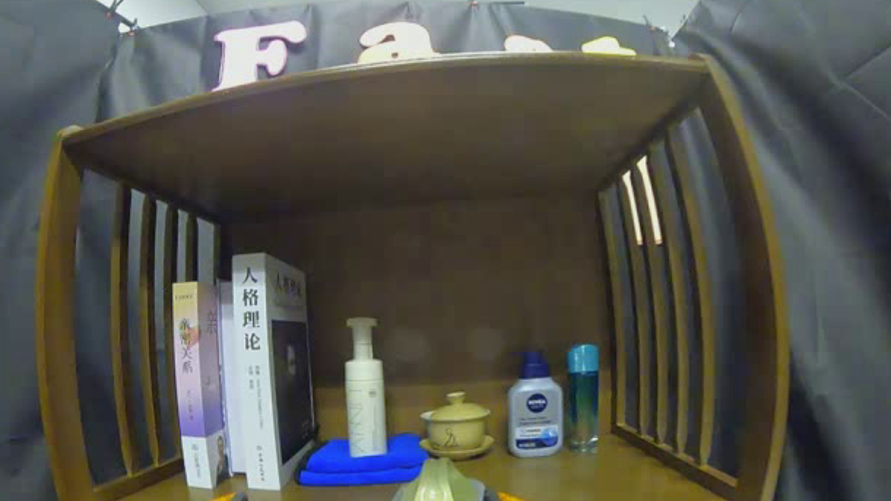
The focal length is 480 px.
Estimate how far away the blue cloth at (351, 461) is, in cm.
49.6
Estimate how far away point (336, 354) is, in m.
0.64
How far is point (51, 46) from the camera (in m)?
0.86
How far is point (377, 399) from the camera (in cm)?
53.0
